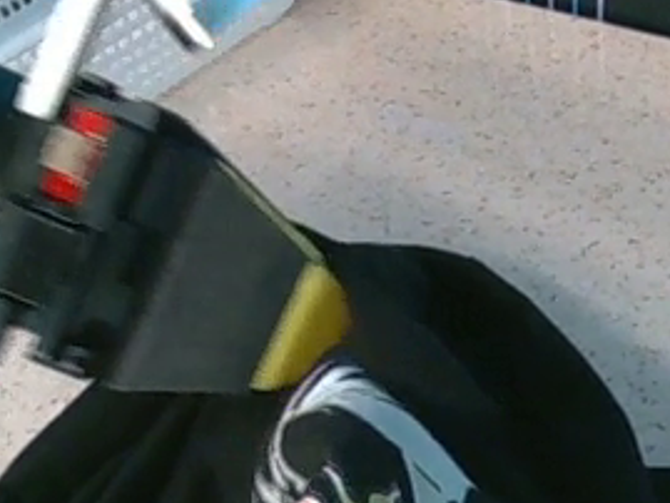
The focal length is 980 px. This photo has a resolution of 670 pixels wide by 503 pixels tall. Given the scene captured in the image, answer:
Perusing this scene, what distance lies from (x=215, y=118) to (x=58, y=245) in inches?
16.74

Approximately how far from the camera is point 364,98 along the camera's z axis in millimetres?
604

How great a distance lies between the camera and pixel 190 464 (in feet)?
1.24

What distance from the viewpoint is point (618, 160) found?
1.693ft

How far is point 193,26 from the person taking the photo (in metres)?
0.22

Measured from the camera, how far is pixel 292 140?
0.59 metres

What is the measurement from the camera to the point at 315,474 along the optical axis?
0.10 m

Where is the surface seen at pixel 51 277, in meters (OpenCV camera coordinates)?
(-0.060, 0.006, 0.203)

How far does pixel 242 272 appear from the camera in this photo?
0.23 meters

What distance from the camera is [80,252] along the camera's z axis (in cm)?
20.7

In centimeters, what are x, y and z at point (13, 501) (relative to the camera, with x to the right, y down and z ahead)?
(-12.4, 9.6, 36.8)

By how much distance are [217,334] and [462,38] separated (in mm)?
444

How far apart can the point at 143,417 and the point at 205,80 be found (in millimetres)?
326

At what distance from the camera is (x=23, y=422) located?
0.46m

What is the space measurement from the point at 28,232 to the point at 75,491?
0.659ft

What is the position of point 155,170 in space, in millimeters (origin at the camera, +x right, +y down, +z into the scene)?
(-41, -18, 221)
